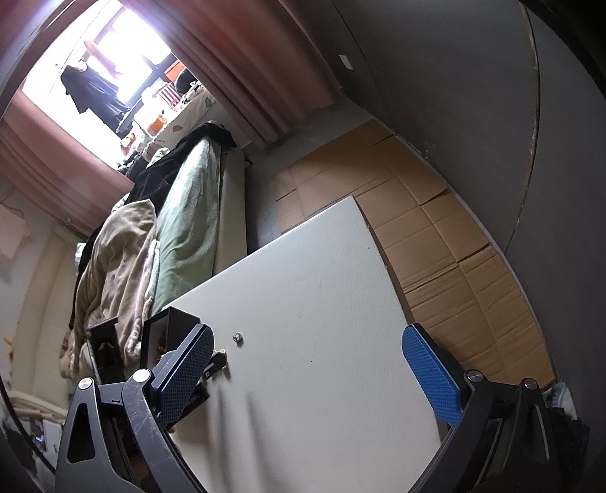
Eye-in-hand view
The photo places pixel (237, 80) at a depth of 106 cm.
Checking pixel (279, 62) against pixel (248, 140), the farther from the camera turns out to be pixel (248, 140).
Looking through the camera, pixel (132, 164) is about 144 cm away.
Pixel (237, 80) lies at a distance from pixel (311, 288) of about 144 cm.
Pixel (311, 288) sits 26 cm from the camera.
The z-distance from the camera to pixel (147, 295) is 49 cm.
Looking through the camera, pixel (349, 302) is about 23 cm away.
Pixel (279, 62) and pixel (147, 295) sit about 140 cm from each other.
